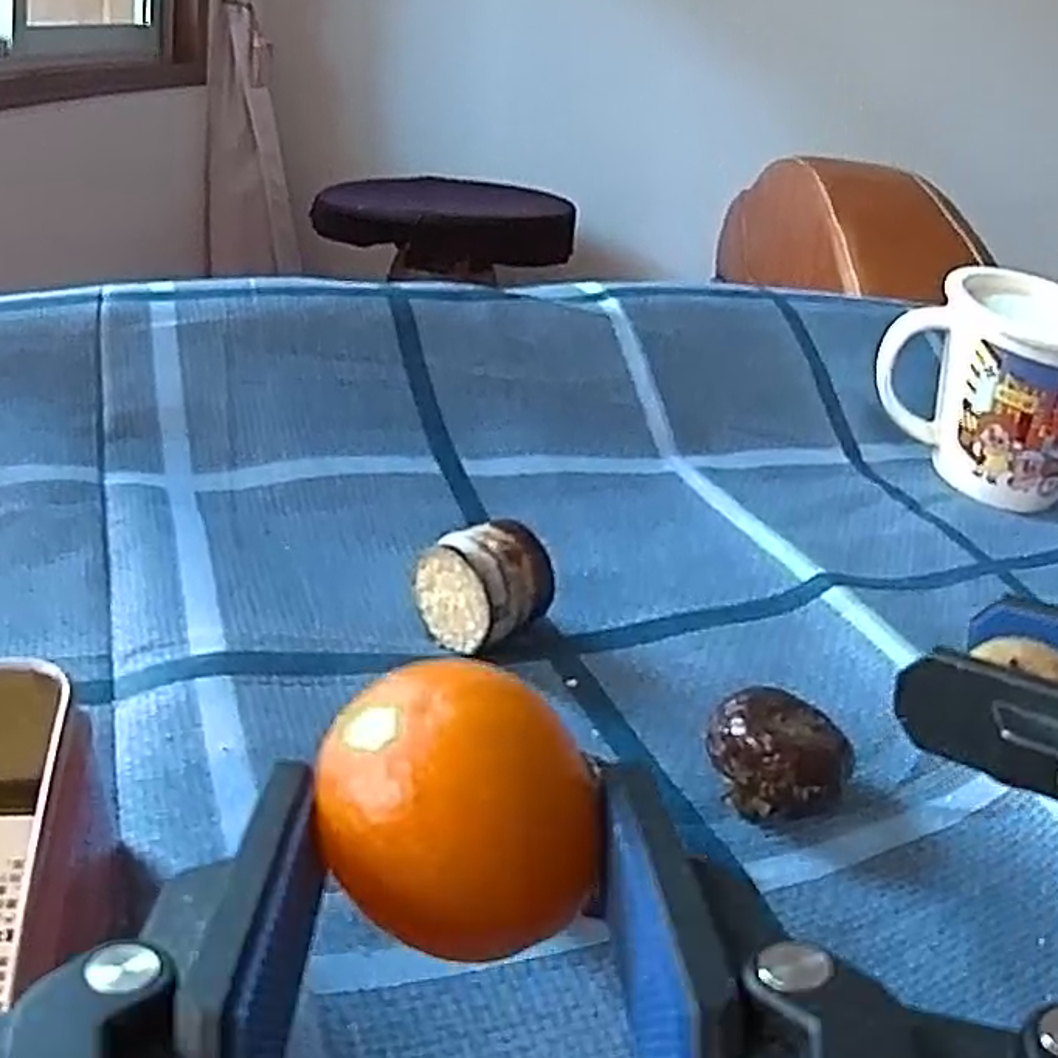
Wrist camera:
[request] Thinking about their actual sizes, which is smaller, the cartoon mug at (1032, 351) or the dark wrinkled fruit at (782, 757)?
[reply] The dark wrinkled fruit.
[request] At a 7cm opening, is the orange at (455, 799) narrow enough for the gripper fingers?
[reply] Yep.
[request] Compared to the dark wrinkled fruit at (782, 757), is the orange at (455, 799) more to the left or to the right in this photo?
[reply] Left.
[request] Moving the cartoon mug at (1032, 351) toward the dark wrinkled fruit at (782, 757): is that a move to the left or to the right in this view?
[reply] Left.
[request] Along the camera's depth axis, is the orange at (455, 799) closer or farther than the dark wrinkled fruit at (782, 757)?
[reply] Closer.
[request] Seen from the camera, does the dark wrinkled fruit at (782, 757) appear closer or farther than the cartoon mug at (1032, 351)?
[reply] Closer.
